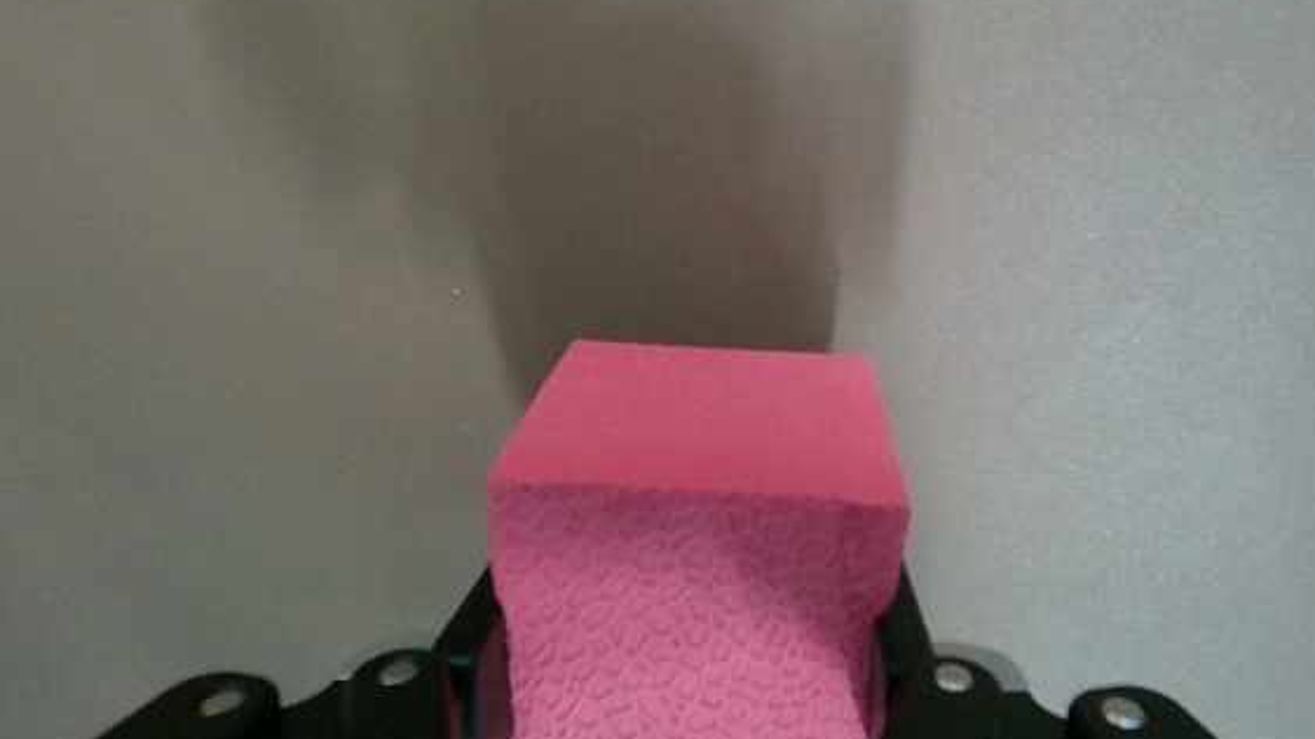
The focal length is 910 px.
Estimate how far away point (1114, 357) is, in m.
0.194
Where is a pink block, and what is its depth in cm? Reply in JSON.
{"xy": [699, 507], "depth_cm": 12.5}
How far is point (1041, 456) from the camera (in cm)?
20.4
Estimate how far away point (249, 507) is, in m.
0.240
